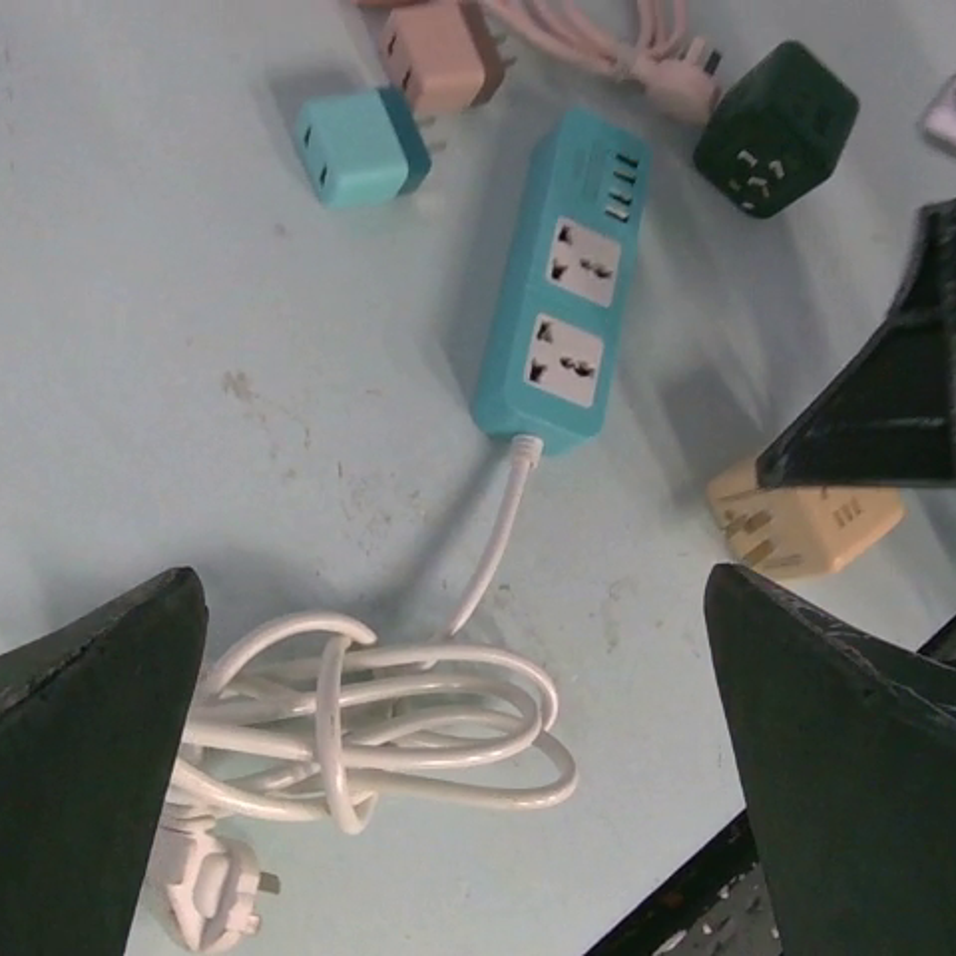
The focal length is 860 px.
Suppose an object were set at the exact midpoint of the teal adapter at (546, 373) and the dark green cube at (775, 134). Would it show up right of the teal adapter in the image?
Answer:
Yes
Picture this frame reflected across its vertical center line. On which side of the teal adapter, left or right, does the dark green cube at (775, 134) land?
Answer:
Left
